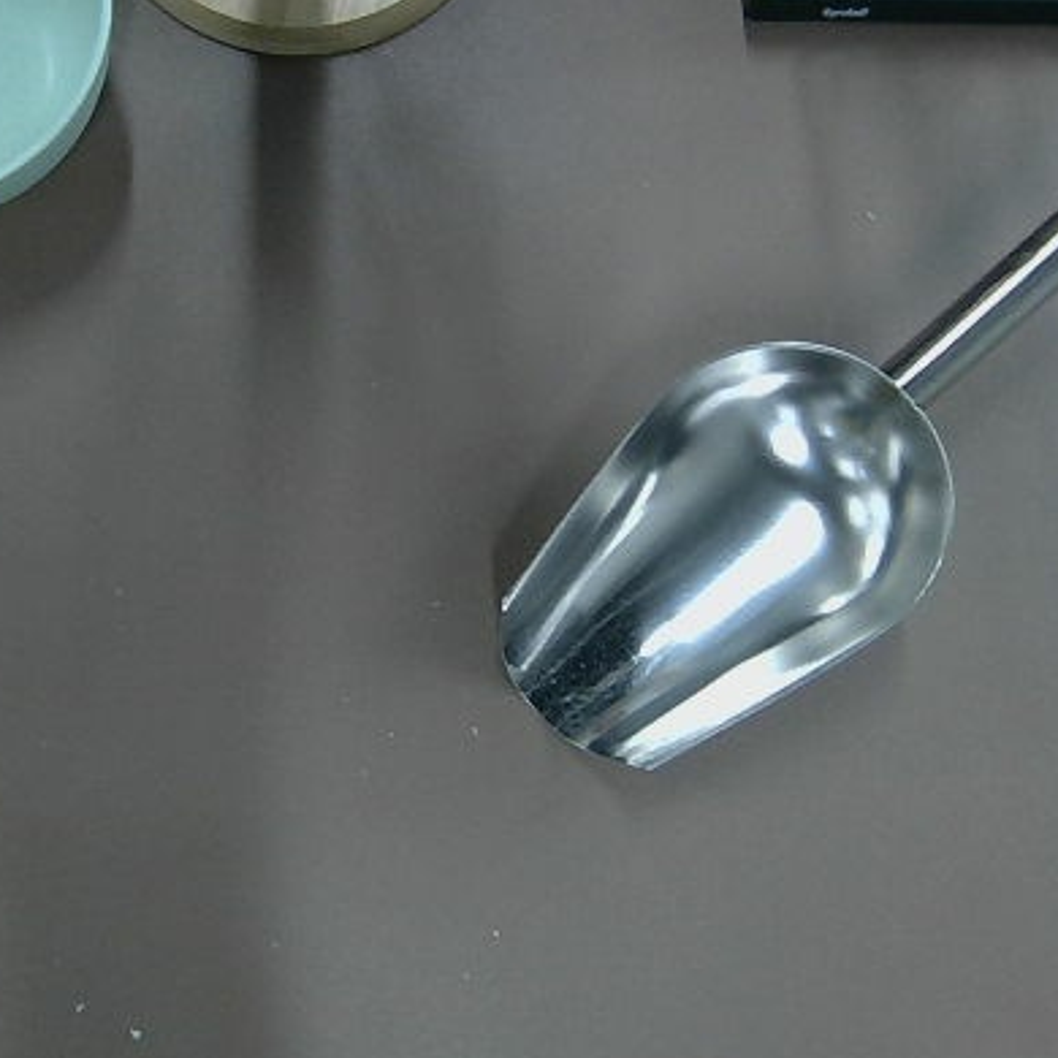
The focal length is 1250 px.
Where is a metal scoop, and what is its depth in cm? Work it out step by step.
Location: (763, 524)
Opposite edges: (769, 344), (921, 595)
Size in pixels = √((921 − 769)² + (595 − 344)²) = 293 px
Real size ≈ 8.9 cm
Distance = focal length × real size ÷ size in pixels = 1250 × 8.9 ÷ 293 = 38.0 cm
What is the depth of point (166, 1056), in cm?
39.6
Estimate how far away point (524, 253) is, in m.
0.44
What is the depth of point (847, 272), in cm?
43.9
